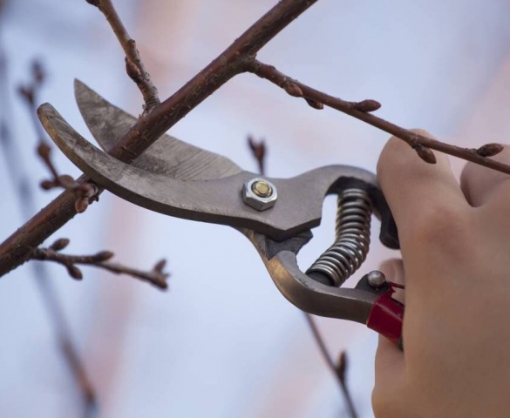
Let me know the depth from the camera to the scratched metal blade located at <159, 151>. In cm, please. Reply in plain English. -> It's 39 centimetres away.
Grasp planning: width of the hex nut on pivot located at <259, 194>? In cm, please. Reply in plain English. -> 1 centimetre
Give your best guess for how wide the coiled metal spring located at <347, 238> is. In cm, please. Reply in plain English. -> Roughly 1 centimetre.
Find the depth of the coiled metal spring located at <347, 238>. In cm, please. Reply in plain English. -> 38 centimetres.
